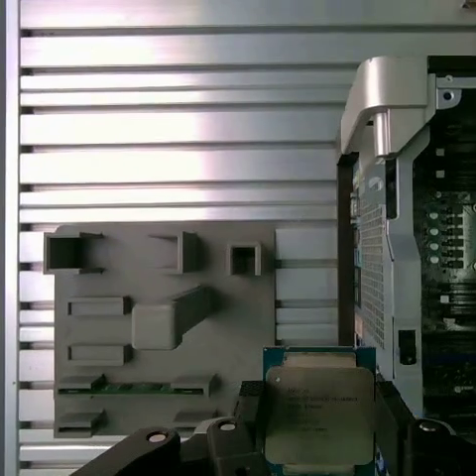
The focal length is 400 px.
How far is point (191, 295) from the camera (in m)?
0.327
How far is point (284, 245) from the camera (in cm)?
39.5
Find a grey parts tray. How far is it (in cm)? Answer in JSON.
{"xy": [166, 304], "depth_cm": 25.0}
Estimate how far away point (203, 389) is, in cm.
36.2
